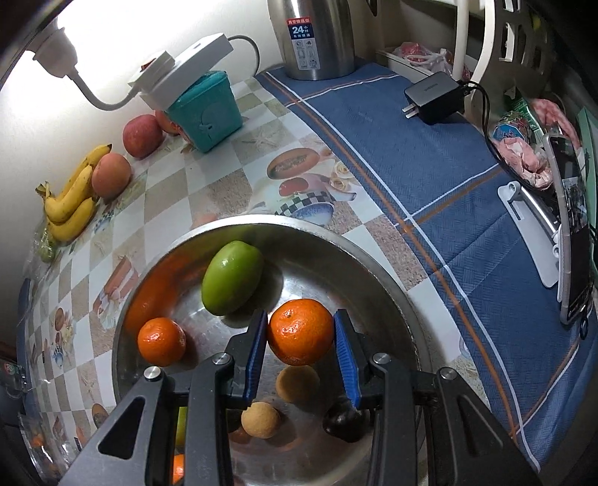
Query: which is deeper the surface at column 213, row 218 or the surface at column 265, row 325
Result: surface at column 213, row 218
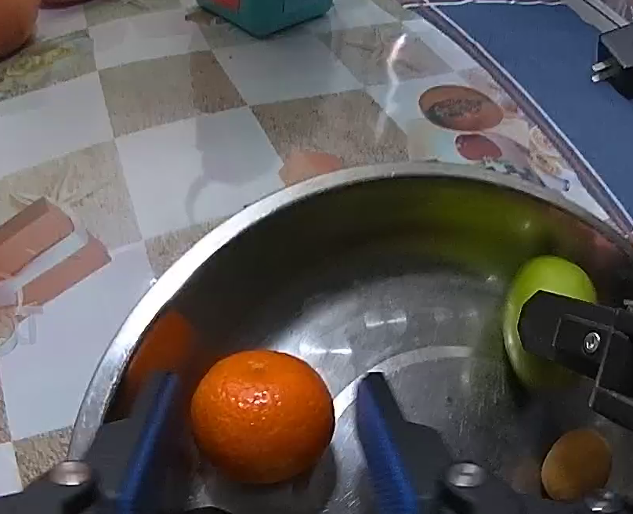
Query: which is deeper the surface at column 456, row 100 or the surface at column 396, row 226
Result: surface at column 456, row 100
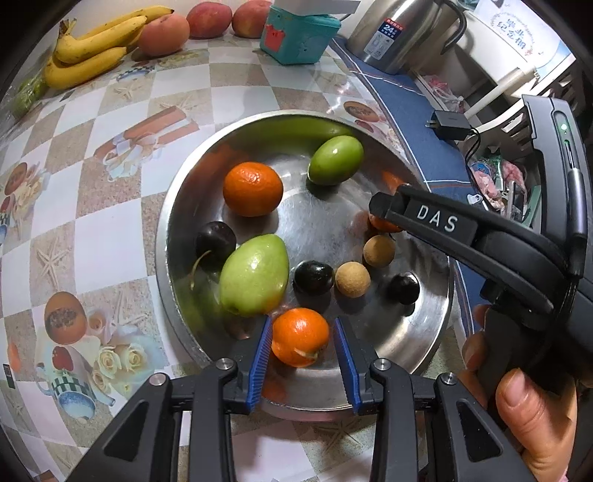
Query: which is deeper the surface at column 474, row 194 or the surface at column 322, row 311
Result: surface at column 474, row 194
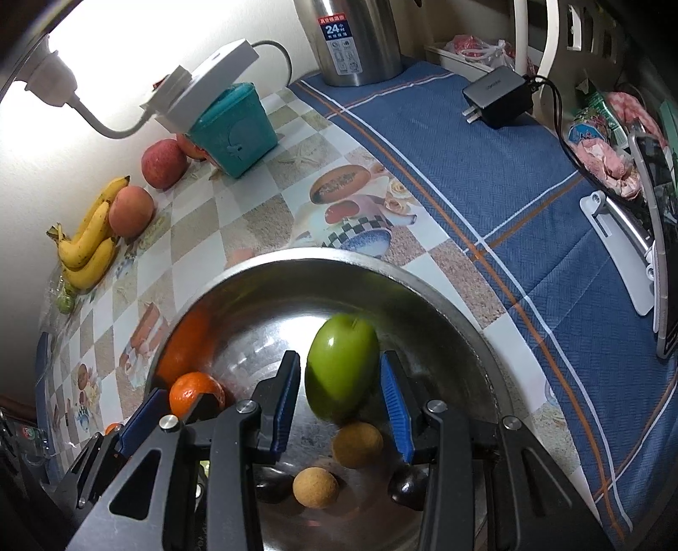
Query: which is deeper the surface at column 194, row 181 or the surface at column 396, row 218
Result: surface at column 194, row 181
